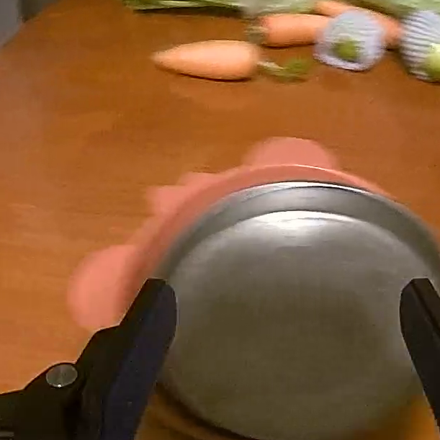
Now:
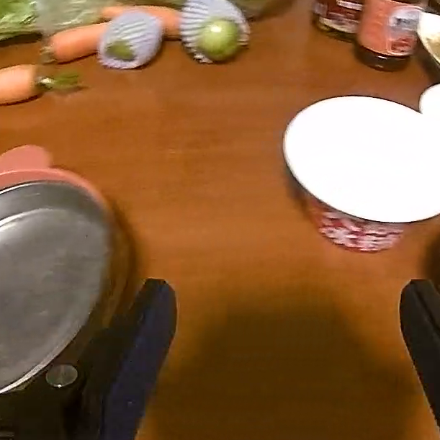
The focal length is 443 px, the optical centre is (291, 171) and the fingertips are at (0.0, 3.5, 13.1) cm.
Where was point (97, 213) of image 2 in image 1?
[412, 232]
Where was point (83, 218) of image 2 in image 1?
[390, 234]
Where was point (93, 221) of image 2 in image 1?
[403, 239]
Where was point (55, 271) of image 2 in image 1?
[352, 284]
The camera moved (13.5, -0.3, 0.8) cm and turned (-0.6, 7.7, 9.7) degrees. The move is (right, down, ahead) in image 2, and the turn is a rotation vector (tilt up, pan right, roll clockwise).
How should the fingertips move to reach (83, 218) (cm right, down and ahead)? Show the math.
Match in image 1: (390, 234)
Lens distortion: too large to triangulate
Depth ≈ 22.2 cm
Right of the camera ≈ -11.4 cm
Down from the camera ≈ 2.5 cm
From the fingertips = (right, down, depth) − fingertips = (-11.4, 2.5, 22.2) − (0.0, 3.5, 13.1) = (-11.4, -1.0, 9.1) cm
Would closing now pinch that exact spot? no
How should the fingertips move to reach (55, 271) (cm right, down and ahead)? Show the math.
Match in image 1: (352, 284)
Lens distortion: too large to triangulate
Depth ≈ 20.1 cm
Right of the camera ≈ -12.2 cm
Down from the camera ≈ 5.1 cm
From the fingertips = (right, down, depth) − fingertips = (-12.2, 5.1, 20.1) − (0.0, 3.5, 13.1) = (-12.2, 1.6, 7.0) cm
Would closing now pinch that exact spot? no
